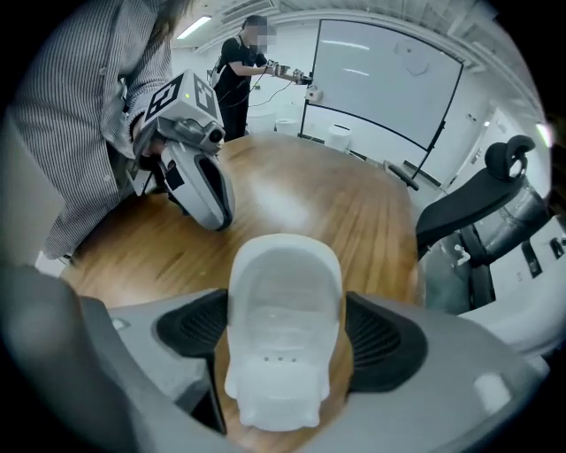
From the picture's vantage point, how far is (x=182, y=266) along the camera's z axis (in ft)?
0.485

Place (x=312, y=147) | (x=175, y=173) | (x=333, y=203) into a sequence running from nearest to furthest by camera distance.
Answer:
(x=175, y=173) < (x=333, y=203) < (x=312, y=147)

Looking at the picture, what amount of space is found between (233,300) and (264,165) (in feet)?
0.994

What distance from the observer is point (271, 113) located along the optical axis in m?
2.332

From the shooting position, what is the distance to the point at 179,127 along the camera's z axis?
0.328 feet

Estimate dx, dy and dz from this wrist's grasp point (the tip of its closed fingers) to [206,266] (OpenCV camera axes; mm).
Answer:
(-92, -1, 46)

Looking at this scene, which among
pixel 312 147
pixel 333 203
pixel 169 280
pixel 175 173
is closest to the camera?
pixel 175 173

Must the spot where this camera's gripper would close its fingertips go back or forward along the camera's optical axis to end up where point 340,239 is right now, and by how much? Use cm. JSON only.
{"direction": "forward", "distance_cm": 8.7}

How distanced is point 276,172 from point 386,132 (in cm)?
275.7

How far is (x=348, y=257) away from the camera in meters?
0.175

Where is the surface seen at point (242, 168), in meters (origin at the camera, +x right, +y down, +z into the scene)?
(-0.098, -0.138, 0.298)

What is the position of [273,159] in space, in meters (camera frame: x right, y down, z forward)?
(-0.027, -0.178, 0.335)

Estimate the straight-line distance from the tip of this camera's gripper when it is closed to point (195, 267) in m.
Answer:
0.116

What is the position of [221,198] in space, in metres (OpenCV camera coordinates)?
(-0.074, -0.033, 0.149)

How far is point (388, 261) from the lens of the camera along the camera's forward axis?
173mm

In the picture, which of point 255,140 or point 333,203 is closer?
point 333,203

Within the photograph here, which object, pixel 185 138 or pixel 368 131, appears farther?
pixel 368 131

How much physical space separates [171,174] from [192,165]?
0.024 m

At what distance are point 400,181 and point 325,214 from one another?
1.163 ft

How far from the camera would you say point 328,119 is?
6.929 ft

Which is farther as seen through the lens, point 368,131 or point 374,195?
point 368,131

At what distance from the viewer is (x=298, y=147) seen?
0.407 m

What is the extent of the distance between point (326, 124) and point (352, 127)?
1.661ft

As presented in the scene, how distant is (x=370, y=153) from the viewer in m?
2.118

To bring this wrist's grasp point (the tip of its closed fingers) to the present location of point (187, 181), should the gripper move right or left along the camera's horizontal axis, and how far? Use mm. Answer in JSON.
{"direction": "left", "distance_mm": 85}

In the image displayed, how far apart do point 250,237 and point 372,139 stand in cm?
289.9

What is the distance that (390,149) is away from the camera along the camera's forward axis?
1841 millimetres
